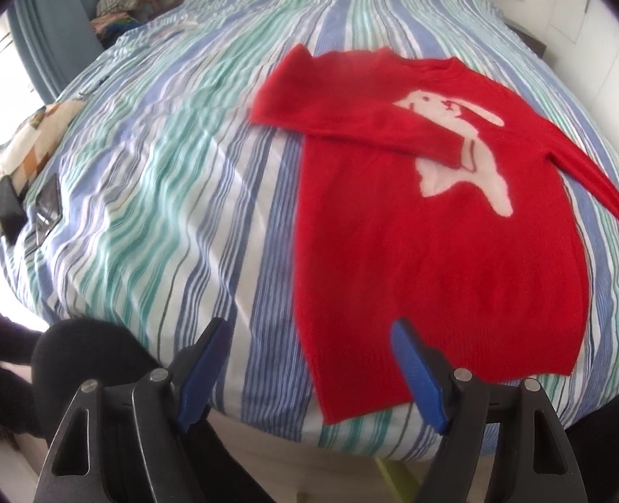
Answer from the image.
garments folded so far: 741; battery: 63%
How far does the point at (382, 164) lie from the point of view of this shot, in millimetres? Answer: About 240 mm
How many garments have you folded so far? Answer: I have folded 741 garments so far.
How much distance separates the camera from the point at (432, 158), in millimetres? Answer: About 241 mm
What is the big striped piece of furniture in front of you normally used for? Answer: It is a bed, which is normally used for sleeping or resting.
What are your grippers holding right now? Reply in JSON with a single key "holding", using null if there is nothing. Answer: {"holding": null}
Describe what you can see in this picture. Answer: A red sweater with a white animal design lies on a bed with a blue, green and white striped cover, with one sleeve folded across its front and black grippers with blue pads in the foreground.
Find the depth of the point at (221, 173). In millimetres, please. Answer: About 247 mm
The red sweater at pixel (431, 243) vs the striped bedspread at pixel (164, 175): is the first one nearer the camera? Write 1 for yes and 0 for no. Answer: 1
